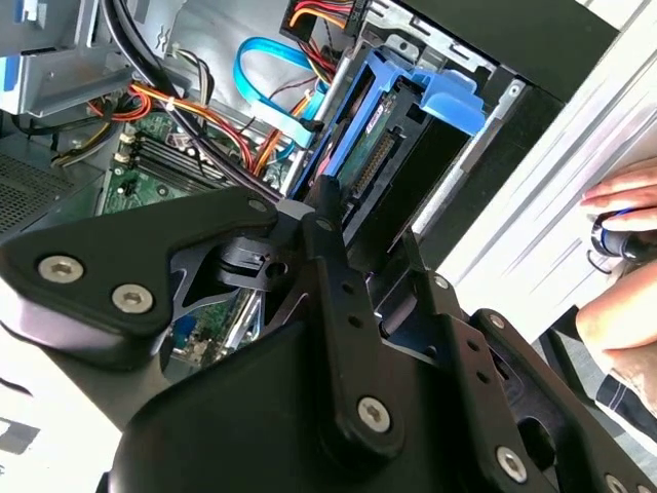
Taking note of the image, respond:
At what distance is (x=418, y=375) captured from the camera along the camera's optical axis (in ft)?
0.285

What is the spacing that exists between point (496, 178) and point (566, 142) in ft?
0.720

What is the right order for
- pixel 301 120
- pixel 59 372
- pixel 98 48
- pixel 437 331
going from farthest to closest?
pixel 98 48
pixel 301 120
pixel 437 331
pixel 59 372

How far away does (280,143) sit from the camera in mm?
323

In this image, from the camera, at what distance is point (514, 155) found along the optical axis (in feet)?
0.683

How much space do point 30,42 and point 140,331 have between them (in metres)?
0.217

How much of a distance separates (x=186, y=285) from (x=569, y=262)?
45.2cm

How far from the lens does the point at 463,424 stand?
7.3 cm

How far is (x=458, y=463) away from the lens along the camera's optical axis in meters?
0.070

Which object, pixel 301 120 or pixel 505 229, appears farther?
pixel 505 229

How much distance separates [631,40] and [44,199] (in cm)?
50.3

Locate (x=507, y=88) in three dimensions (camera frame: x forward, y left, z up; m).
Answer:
(0.198, -0.089, 0.077)

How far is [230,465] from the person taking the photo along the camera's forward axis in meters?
0.055

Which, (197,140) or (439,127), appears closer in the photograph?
(439,127)

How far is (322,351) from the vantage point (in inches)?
2.96

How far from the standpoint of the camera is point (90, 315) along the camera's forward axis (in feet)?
0.204

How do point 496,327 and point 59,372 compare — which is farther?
point 496,327

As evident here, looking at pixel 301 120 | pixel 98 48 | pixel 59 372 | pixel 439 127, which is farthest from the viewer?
pixel 98 48

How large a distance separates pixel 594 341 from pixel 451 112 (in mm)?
565

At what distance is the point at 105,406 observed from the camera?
0.061 metres

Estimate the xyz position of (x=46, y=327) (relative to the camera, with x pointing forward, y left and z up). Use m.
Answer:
(0.062, 0.043, -0.013)

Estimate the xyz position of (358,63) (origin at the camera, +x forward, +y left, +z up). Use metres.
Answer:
(0.213, -0.016, 0.096)

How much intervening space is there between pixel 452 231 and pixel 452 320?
13.9 cm
